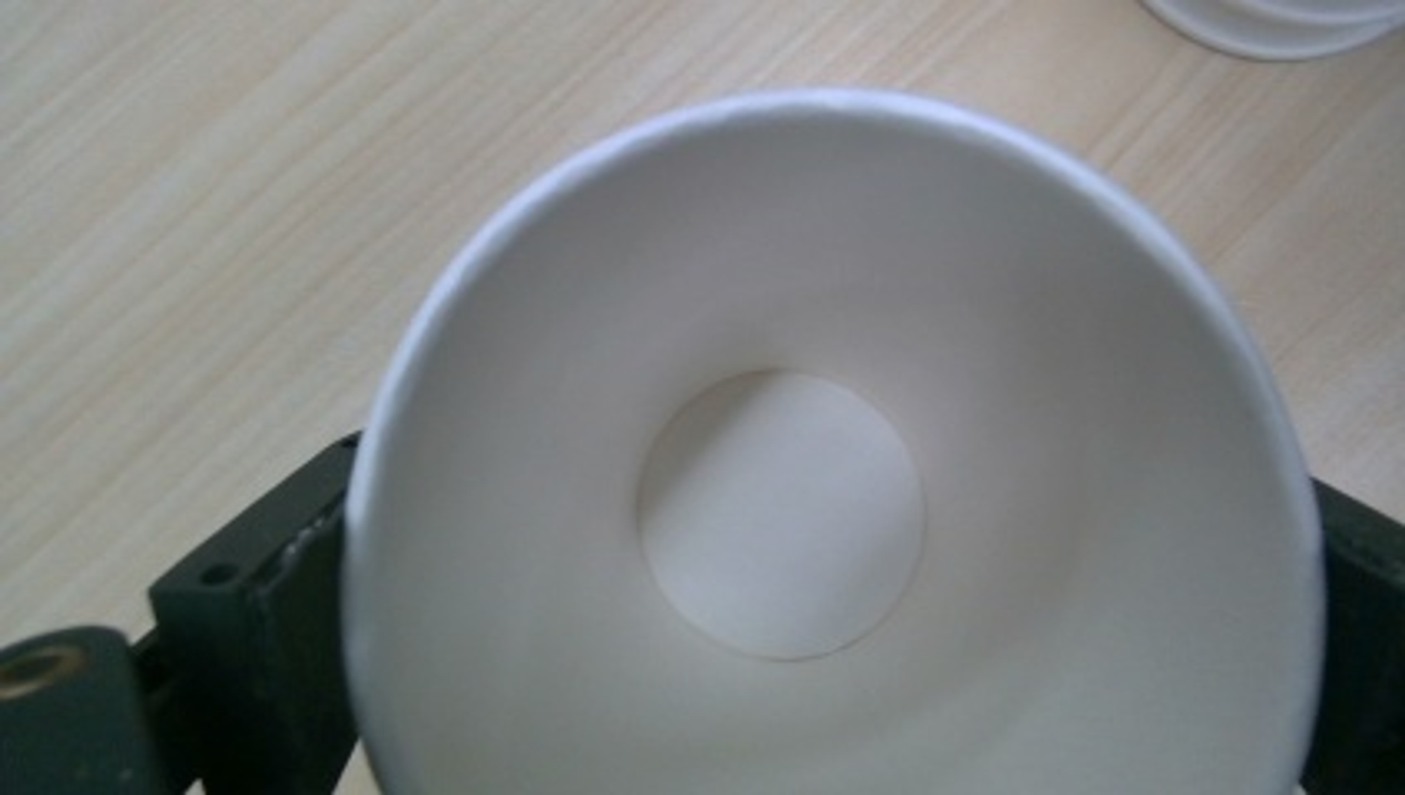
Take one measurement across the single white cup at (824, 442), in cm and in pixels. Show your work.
Physical size ≈ 7.8 cm
Edge pixels: (362, 442), (1290, 442)
Apparent size = 1290 - 362 = 928 px
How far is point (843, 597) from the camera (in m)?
0.11
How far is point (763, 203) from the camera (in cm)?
7.3
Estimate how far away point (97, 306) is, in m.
0.17
